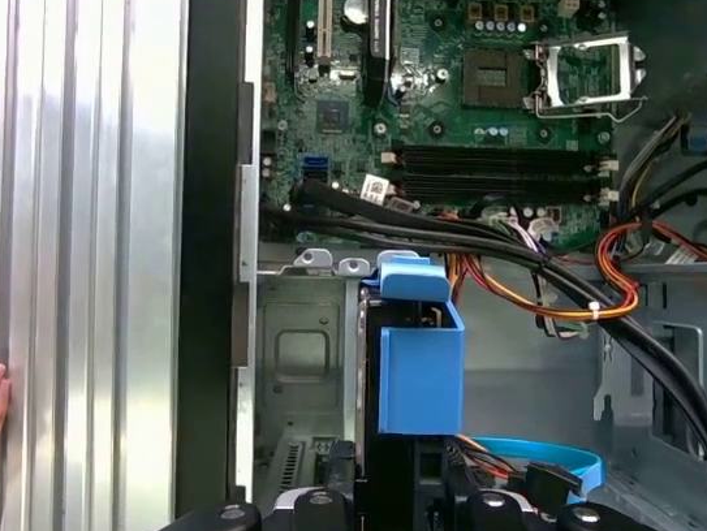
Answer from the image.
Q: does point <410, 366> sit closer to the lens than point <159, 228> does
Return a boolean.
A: true
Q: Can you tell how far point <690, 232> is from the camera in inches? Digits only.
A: 14.6
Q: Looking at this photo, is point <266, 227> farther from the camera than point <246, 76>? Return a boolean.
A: true
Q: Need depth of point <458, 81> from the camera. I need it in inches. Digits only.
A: 14.0
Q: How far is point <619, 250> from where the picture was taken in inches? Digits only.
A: 13.6
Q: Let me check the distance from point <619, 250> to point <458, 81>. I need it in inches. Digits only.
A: 6.3
